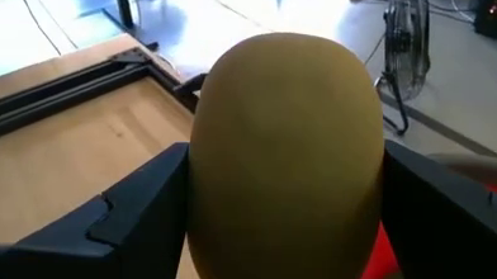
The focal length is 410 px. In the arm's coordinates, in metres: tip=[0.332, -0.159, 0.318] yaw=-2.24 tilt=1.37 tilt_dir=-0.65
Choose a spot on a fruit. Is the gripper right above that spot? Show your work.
Fruit: pixel (285, 161)
Going straight down, the gripper lands at: (288, 155)
Gap right in the picture ≈ -0.002 m
Gap up in the picture ≈ -0.019 m
Picture right, in the arm's axes = (cos(yaw), sin(yaw)) = (cos(-2.24), sin(-2.24)) = (-0.620, -0.784)
Picture up, in the arm's axes = (-sin(yaw), cos(yaw)) = (0.784, -0.620)
Move = gap right · picture right + gap up · picture up = -0.002 · (-0.620, -0.784) + (-0.019) · (0.784, -0.620) = (-0.014, 0.013) m
New position = tip + move = (0.332, -0.159) + (-0.014, 0.013) = (0.318, -0.146) m
Distance to move = √((-0.014)² + 0.013²) = 0.019 m
Lined up (within 0.02 m)? 0.019 < 0.02, so yes
